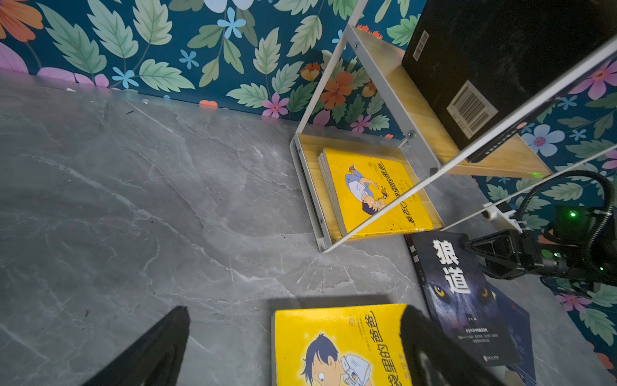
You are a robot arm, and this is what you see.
The estimated distance from the point at (534, 348) to the yellow book @ (336, 347) is 47.9 centimetres.
In this photo, of the point at (534, 348) and the point at (276, 323), the one closer to the camera is the point at (276, 323).
The distance from the camera to the point at (410, 301) is 36.3 centimetres.
From the viewpoint of this photo, the yellow book @ (336, 347) is 25.7 centimetres away.
Of the point at (118, 205) and the point at (418, 244), the lower depth value goes to the point at (118, 205).
